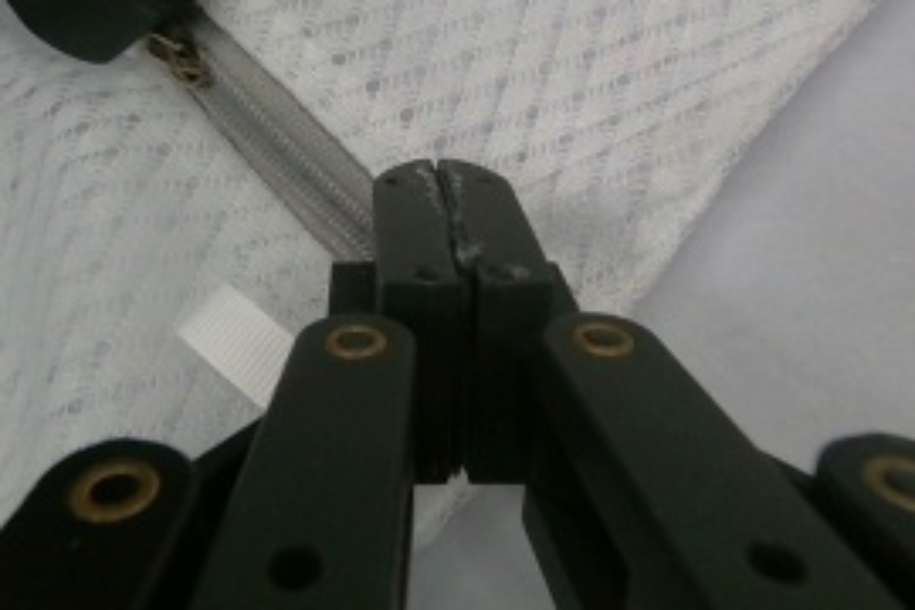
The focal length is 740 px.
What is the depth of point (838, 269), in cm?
10.4
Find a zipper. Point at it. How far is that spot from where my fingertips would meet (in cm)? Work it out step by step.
Where the fingertips would meet: pixel (450, 245), depth ≈ 11.2 cm
Zipper: pixel (286, 144), depth ≈ 12.1 cm
Forward = object depth − fingertip depth = 12.1 − 11.2 = 0.9 cm
Right of the fingertips ≈ -2.6 cm
Down from the fingertips ≈ -1.6 cm
Total distance = √(forward² + right² + down²) = √(0.9² + (-2.6)² + (-1.6)²) = 3.2 cm
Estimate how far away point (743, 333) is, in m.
0.10
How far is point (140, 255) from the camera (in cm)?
12.0
